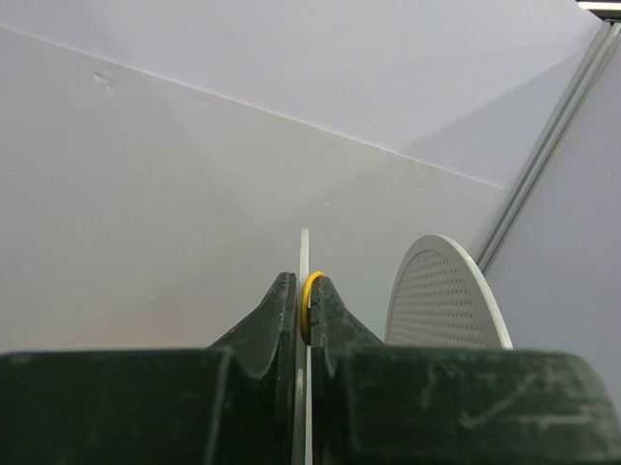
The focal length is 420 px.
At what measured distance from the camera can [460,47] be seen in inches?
28.63

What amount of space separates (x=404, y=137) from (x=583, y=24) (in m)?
0.43

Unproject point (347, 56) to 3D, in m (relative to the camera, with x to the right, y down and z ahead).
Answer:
(0.058, -0.275, 0.654)

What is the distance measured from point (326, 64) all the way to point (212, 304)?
45.3cm

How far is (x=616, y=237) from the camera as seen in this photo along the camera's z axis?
77.2cm

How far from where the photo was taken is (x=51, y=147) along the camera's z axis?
21.37 inches

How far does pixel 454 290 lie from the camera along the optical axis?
16.5 cm

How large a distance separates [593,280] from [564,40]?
468mm

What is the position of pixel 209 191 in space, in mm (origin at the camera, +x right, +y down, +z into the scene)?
(-159, -65, 659)

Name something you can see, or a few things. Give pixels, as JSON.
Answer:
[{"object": "thin yellow cable", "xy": [306, 309]}]

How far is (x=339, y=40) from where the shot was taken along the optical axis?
25.04 inches

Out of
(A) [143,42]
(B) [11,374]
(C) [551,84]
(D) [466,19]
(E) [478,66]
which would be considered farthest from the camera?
(C) [551,84]

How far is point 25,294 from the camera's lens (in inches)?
24.10

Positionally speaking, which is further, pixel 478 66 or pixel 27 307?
pixel 478 66

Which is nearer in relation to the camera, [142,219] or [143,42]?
[143,42]

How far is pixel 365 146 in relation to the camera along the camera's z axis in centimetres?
74.0

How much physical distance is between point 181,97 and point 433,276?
0.51 metres

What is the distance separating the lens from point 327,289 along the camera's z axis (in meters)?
0.13
